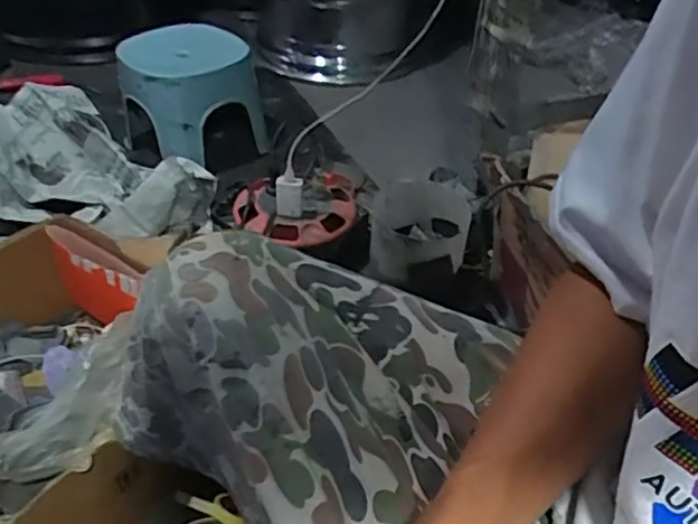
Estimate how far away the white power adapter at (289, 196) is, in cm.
101.7
